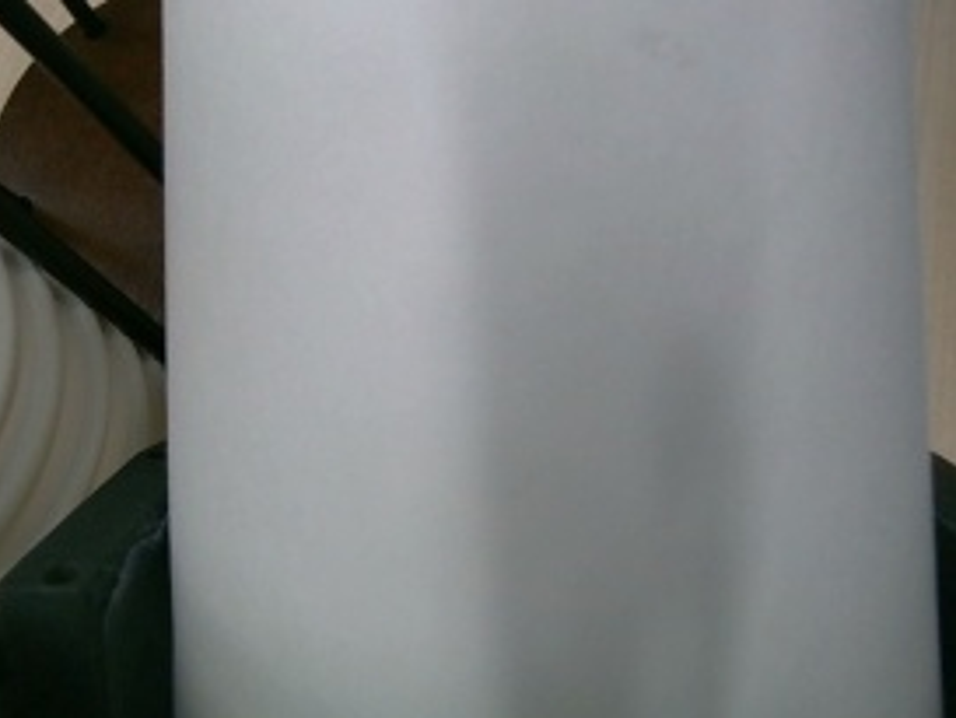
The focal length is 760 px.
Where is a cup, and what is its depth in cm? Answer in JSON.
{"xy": [551, 422], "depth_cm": 5.3}
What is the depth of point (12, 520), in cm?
13.5
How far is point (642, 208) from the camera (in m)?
0.052
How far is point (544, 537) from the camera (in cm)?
5.3
